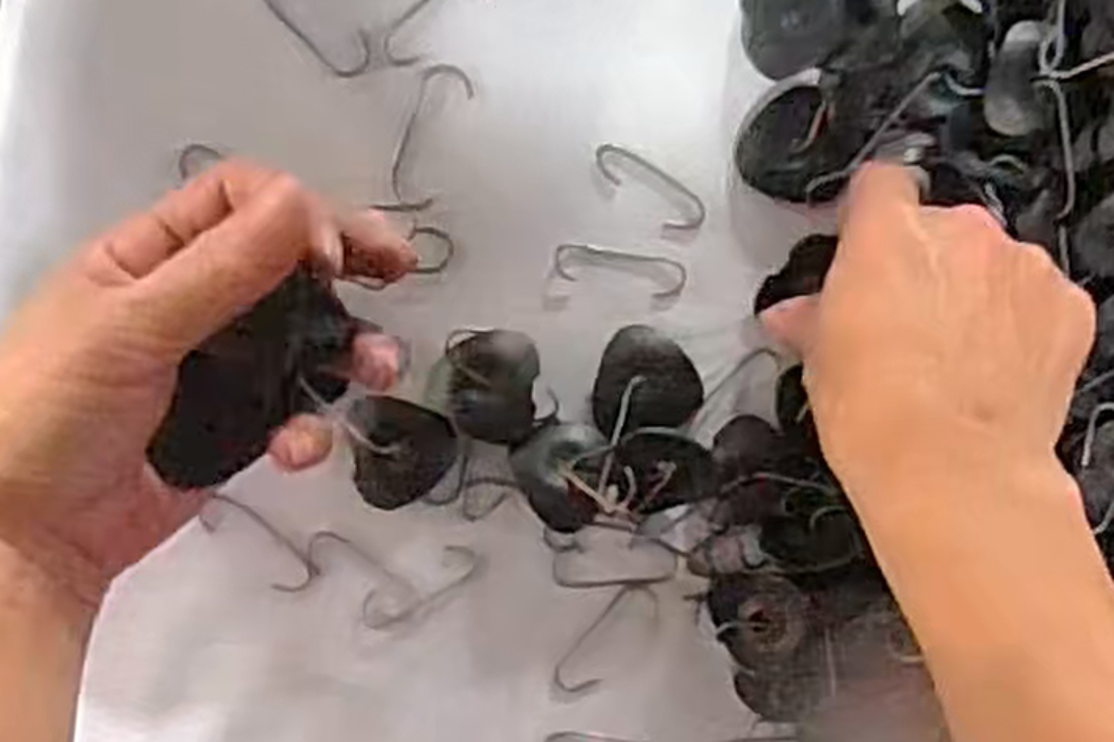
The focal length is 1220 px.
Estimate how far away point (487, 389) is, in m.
0.387
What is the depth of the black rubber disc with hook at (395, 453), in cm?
39.2
